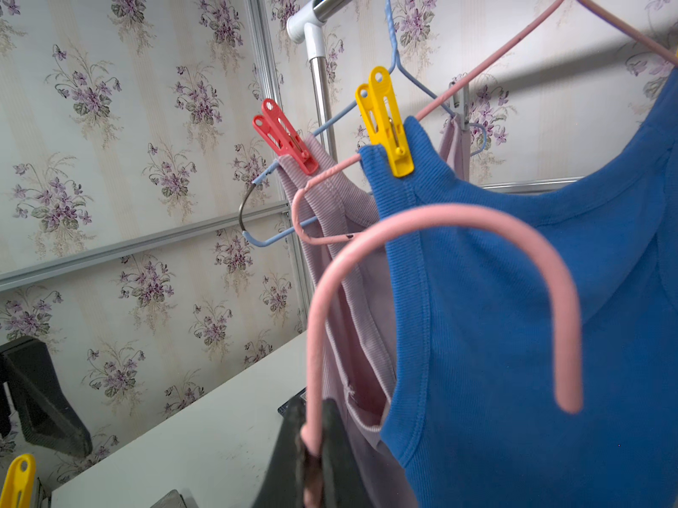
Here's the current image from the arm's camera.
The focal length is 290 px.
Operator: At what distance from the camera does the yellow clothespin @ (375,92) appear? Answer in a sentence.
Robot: In camera coordinates, the yellow clothespin @ (375,92) has a depth of 16.1 centimeters.
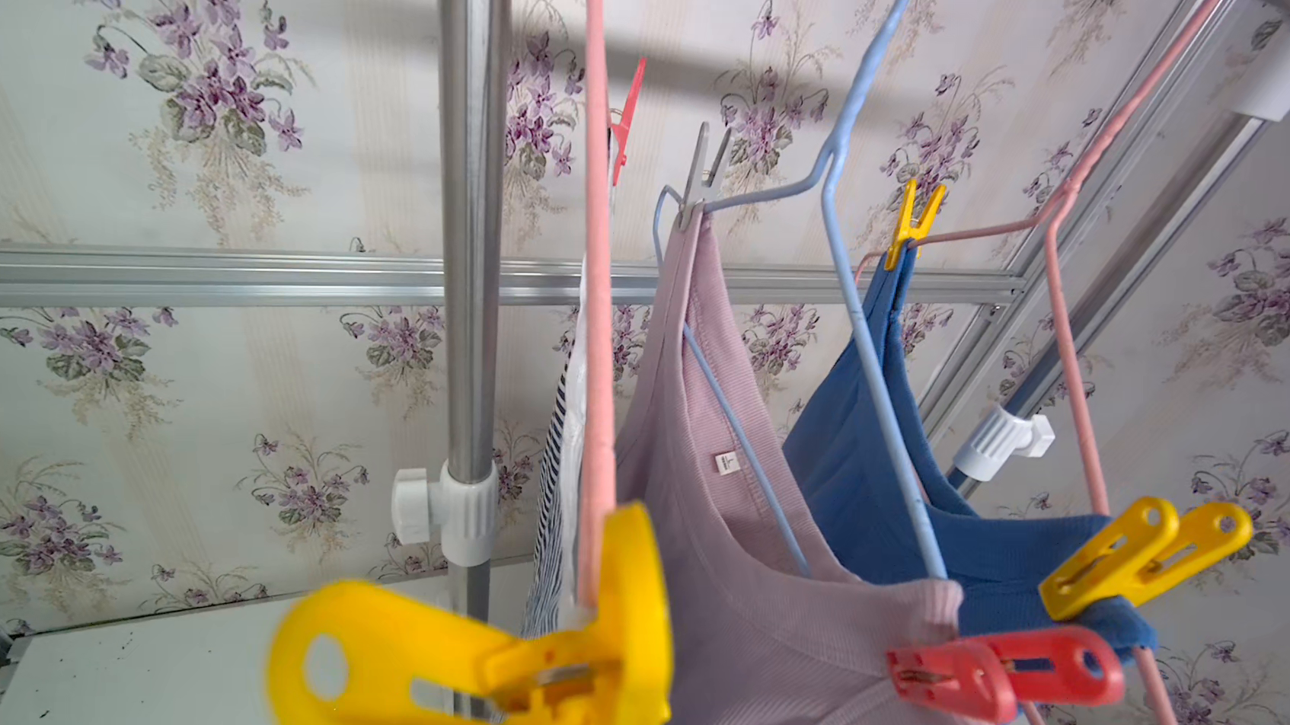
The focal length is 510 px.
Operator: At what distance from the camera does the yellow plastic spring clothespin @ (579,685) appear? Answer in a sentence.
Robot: In camera coordinates, the yellow plastic spring clothespin @ (579,685) has a depth of 7.1 centimeters.
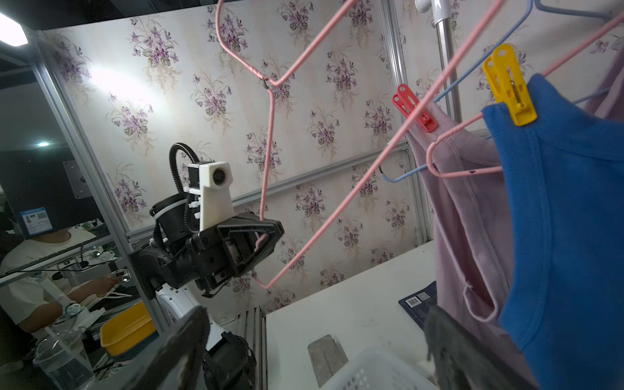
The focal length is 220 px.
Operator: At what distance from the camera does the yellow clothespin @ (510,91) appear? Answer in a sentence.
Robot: In camera coordinates, the yellow clothespin @ (510,91) has a depth of 16.0 centimeters.
